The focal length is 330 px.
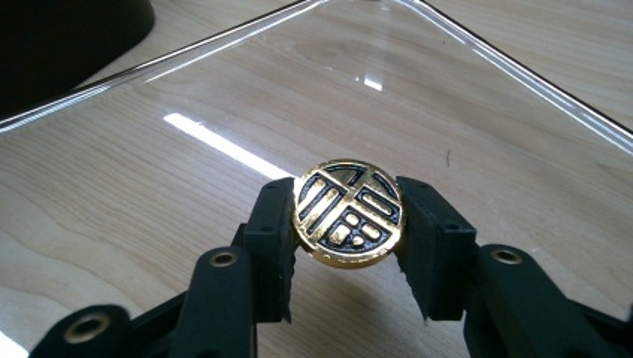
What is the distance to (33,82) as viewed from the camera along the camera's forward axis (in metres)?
0.168

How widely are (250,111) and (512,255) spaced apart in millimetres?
146

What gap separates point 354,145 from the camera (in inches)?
6.53

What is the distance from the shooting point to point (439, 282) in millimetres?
72

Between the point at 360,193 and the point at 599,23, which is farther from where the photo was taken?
the point at 599,23

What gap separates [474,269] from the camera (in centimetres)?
6.9

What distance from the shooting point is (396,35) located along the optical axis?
21.9 centimetres

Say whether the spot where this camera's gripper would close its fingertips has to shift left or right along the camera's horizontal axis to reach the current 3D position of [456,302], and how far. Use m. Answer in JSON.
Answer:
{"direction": "right", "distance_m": 0.023}

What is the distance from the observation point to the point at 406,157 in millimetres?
162

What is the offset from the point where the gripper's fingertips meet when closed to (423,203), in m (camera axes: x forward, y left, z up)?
(-0.032, -0.018, 0.000)

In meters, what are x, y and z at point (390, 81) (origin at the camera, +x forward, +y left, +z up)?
(0.193, -0.044, 0.058)

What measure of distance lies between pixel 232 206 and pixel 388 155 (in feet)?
0.261

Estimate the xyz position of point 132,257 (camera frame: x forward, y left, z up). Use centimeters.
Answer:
(13.3, 7.6, -3.2)

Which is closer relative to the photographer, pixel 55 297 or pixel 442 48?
pixel 55 297

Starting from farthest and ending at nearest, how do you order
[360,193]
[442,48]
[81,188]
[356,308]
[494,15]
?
1. [494,15]
2. [442,48]
3. [81,188]
4. [356,308]
5. [360,193]

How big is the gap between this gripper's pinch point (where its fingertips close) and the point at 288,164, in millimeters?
53

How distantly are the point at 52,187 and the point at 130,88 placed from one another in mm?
69

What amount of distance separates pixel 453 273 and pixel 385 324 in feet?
0.191

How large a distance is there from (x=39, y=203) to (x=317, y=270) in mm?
129

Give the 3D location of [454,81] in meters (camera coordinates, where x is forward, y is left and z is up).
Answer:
(0.193, -0.083, 0.058)

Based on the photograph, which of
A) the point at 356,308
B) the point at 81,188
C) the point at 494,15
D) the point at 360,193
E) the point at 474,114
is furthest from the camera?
the point at 494,15

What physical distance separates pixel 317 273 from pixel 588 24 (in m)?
0.261

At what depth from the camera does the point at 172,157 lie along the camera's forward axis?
0.161 meters

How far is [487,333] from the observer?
63mm

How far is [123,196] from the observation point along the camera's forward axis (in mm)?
149

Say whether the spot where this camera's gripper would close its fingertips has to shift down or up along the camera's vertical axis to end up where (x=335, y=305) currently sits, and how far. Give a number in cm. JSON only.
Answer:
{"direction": "down", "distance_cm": 4.1}

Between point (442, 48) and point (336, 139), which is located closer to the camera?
point (336, 139)
